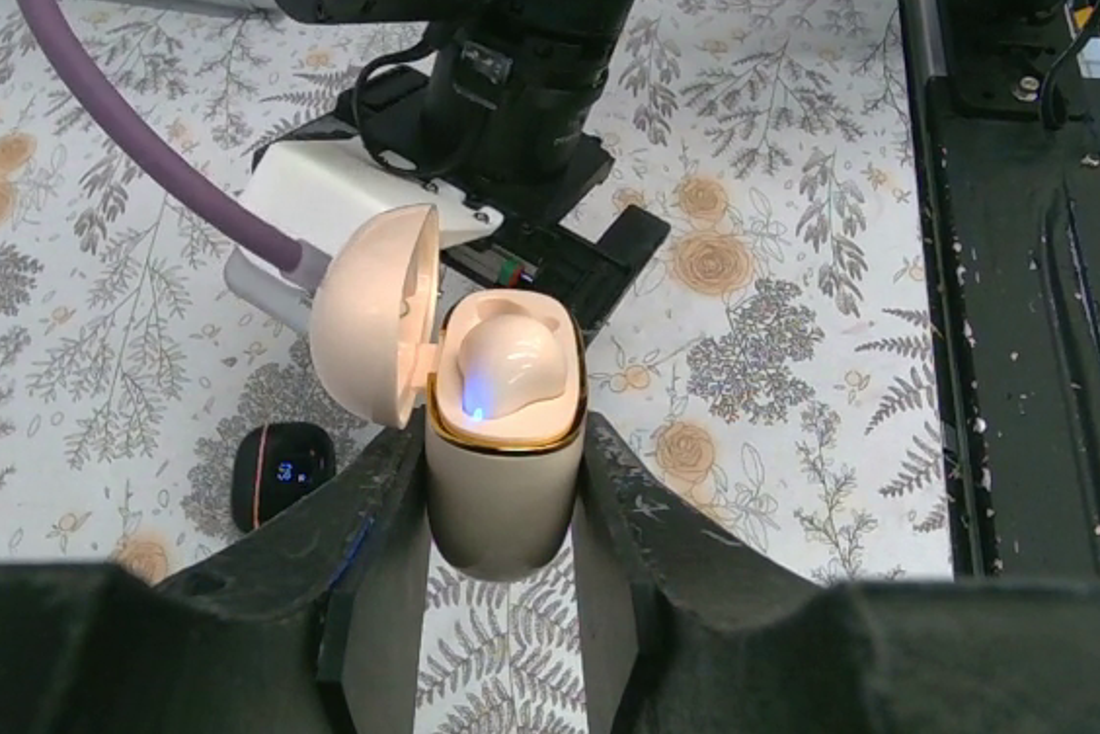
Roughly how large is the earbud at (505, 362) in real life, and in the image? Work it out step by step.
Actual size ≈ 1.4 cm
Endpoints: (462, 379), (559, 343)
Size in the image = √((559 − 462)² + (379 − 343)²) = 103 px
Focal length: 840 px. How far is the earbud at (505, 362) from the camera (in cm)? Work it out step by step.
Depth = focal length × actual size ÷ size in the image = 840 × 1.4 ÷ 103 = 11.4 cm
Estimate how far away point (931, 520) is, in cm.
36.2
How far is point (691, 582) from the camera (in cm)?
7.5
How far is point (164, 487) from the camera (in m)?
0.386
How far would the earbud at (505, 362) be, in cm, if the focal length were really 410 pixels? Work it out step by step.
Depth = focal length × actual size ÷ size in the image = 410 × 1.4 ÷ 103 = 5.6 cm
